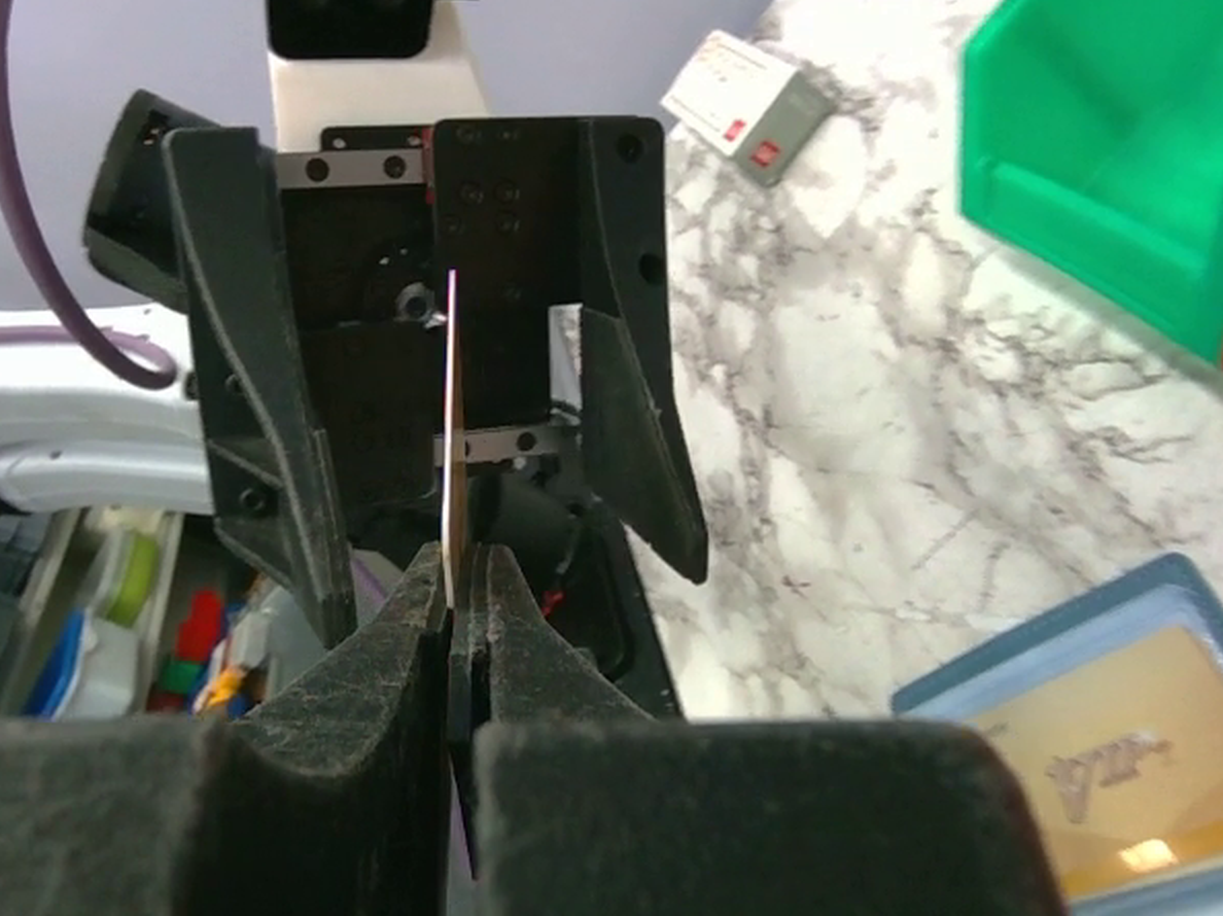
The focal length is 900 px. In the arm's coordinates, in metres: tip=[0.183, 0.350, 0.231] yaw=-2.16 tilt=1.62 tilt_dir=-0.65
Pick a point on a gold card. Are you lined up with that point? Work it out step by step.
Gold card: at (1164, 801)
Going straight down, the gripper lands at: (1084, 834)
Gap right in the picture ≈ 0.022 m
Gap up in the picture ≈ 0.001 m
Picture right, in the arm's axes = (cos(yaw), sin(yaw)) = (cos(-2.16), sin(-2.16)) = (-0.556, -0.831)
Picture up, in the arm's axes = (-sin(yaw), cos(yaw)) = (0.831, -0.556)
Move = gap right × picture right + gap up × picture up = 0.022 × (-0.556, -0.831) + 0.001 × (0.831, -0.556) = (-0.011, -0.019) m
Target = tip + move = (0.183, 0.350) + (-0.011, -0.019) = (0.172, 0.331) m
Length of the move = √((-0.011)² + (-0.019)²) = 0.022 m
Lined up (within 0.02 m)? 0.022 ≥ 0.02, so no
